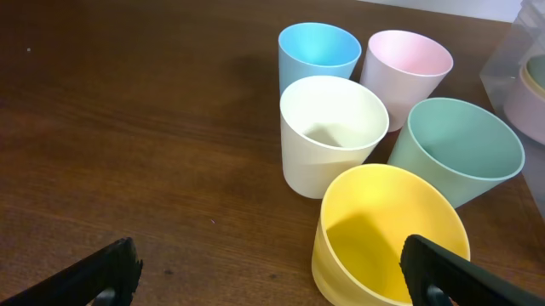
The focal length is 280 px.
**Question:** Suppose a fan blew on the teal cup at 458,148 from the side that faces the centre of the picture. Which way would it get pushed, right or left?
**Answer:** right

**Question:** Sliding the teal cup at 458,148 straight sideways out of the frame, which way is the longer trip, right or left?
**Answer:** left

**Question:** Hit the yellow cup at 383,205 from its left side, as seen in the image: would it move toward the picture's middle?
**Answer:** no

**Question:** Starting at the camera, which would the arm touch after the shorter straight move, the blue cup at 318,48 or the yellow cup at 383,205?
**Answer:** the yellow cup

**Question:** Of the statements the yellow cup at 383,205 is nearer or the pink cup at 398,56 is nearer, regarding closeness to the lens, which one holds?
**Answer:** the yellow cup is nearer

